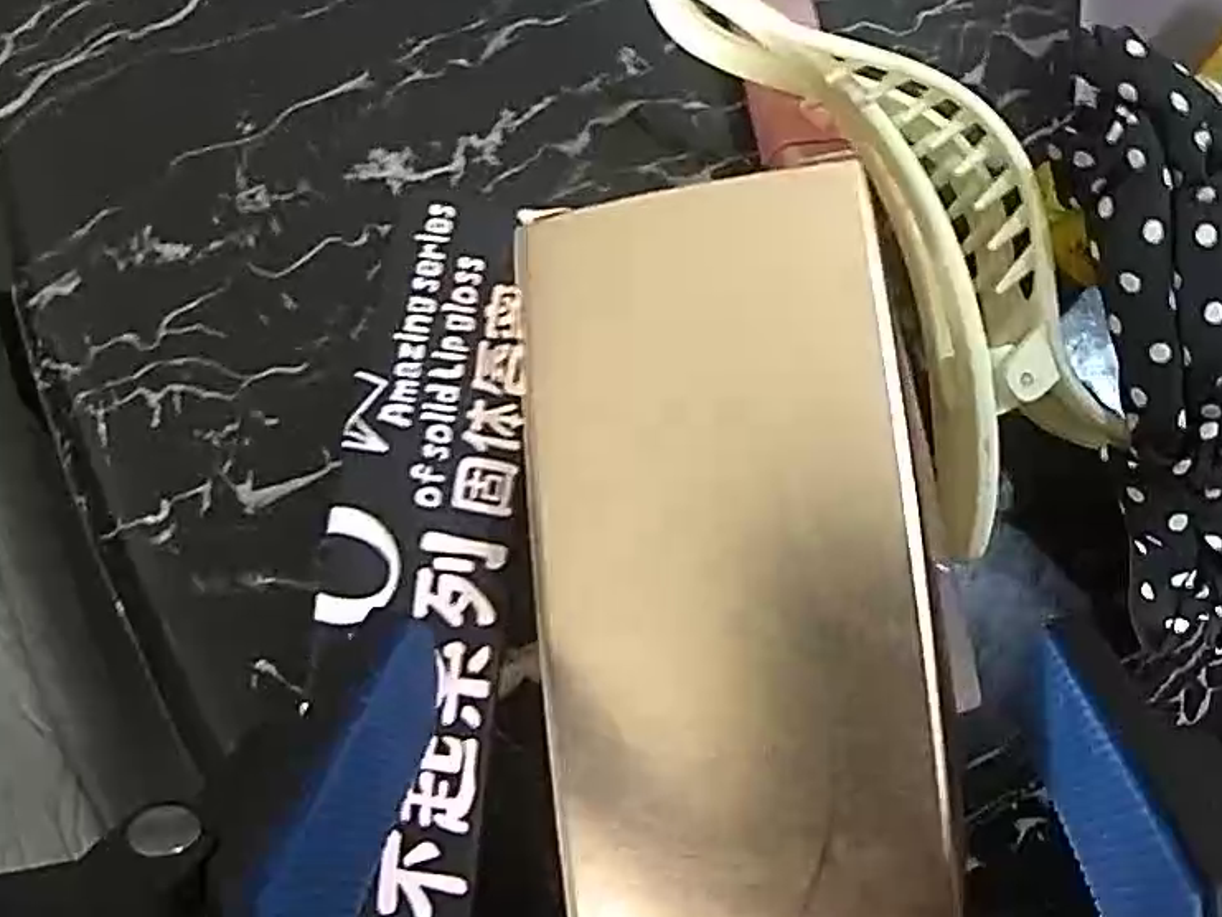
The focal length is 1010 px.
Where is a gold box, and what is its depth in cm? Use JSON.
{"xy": [728, 533], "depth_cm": 10.9}
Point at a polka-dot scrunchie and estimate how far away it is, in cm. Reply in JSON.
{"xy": [1150, 145], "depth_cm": 13.3}
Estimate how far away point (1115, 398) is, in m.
0.15
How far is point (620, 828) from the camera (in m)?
0.10
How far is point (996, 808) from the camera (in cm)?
14.7
